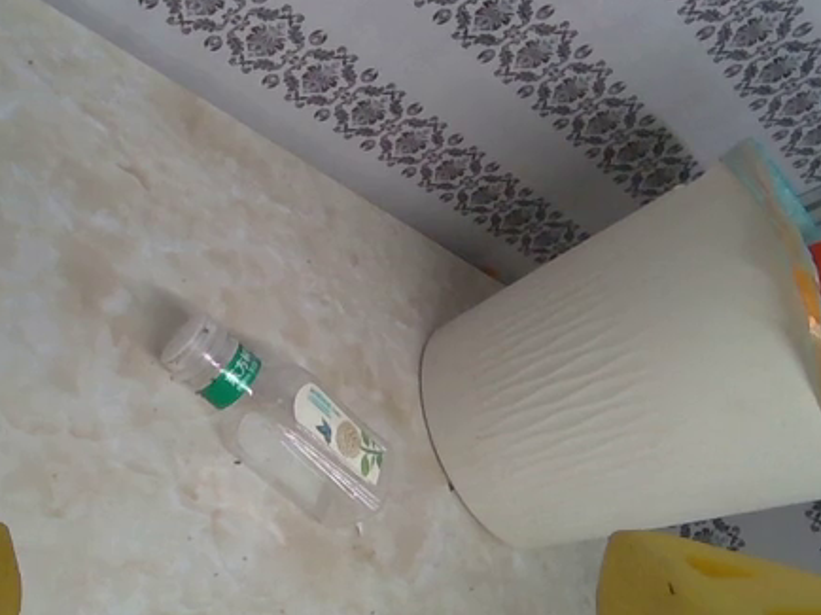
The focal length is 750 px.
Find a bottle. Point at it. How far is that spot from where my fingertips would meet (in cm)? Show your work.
Where the fingertips would meet: at (309, 563), depth ≈ 9.4 cm
Bottle: at (284, 426), depth ≈ 44.3 cm
Ahead = object depth - fingertip depth = 44.3 - 9.4 = 34.9 cm
Right of the fingertips ≈ -1.2 cm
Down from the fingertips ≈ 4.6 cm
Straight-line distance = √(ahead² + right² + down²) = √(34.9² + (-1.2)² + 4.6²) = 35.2 cm
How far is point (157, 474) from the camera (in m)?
0.423
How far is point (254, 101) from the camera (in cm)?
63.3
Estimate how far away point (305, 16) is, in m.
0.567
